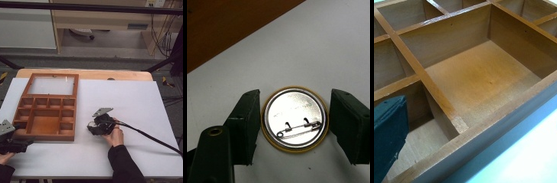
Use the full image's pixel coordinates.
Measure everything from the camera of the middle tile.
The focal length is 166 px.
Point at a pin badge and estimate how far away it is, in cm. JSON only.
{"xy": [295, 118], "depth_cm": 9.3}
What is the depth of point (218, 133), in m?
0.064
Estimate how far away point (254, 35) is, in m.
0.140
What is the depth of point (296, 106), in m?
0.095
